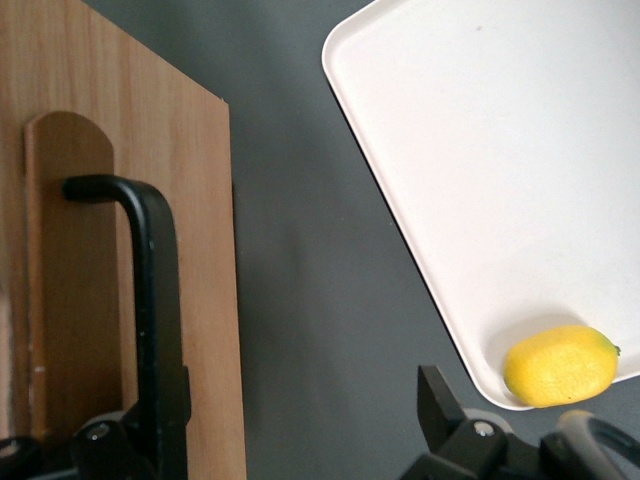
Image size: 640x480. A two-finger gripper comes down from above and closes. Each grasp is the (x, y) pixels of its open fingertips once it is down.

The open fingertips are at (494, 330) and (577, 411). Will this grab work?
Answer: Yes

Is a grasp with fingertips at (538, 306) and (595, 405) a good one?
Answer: Yes

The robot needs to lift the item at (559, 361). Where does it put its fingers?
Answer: [[527, 316], [573, 406]]

